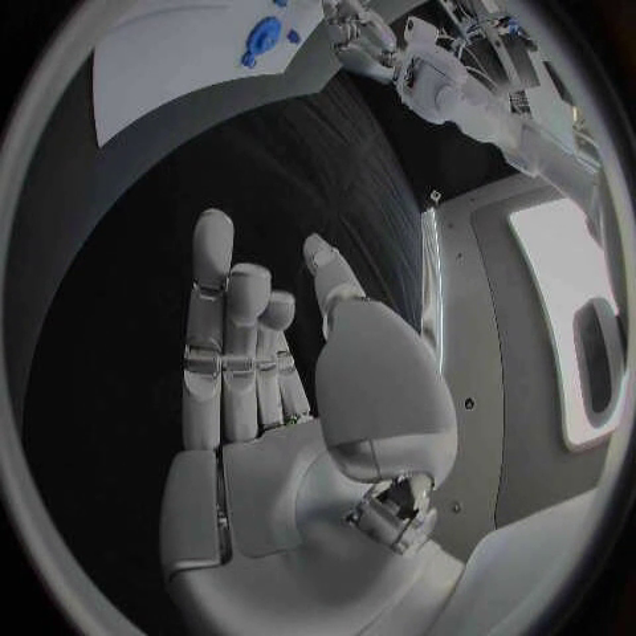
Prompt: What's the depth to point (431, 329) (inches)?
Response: 51.6 in

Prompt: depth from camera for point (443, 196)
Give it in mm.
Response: 2094 mm

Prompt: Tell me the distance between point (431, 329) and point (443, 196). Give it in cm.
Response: 204.7 cm

